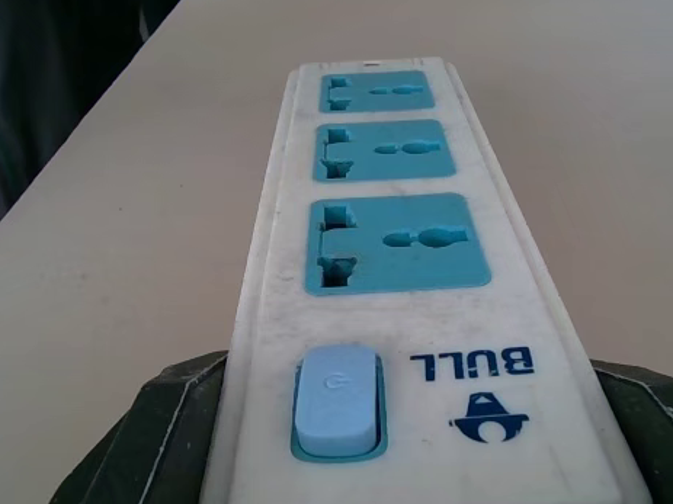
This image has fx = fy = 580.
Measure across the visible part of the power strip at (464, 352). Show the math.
Actual size ~ 5.7 cm
Opposite edges: (239, 309), (594, 378)
Size in the image = sqrt((594 - 239)**2 + (378 - 309)**2) = 362 px
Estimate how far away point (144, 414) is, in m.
0.072
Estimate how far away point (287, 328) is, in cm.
9.2
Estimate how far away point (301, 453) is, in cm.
7.3
